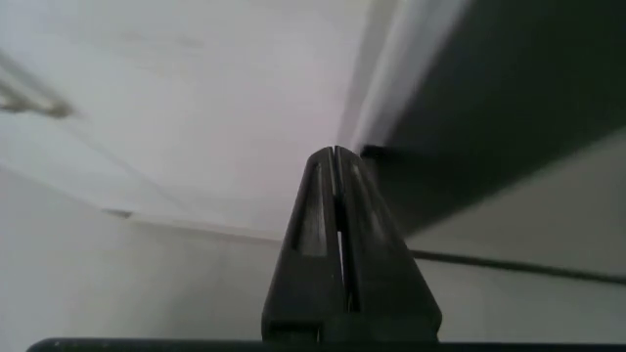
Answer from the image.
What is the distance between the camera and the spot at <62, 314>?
35.5 inches.
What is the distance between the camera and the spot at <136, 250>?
37.3 inches.
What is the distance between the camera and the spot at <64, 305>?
35.8 inches.
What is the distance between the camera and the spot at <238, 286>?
36.6 inches.
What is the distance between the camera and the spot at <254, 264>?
37.0 inches.
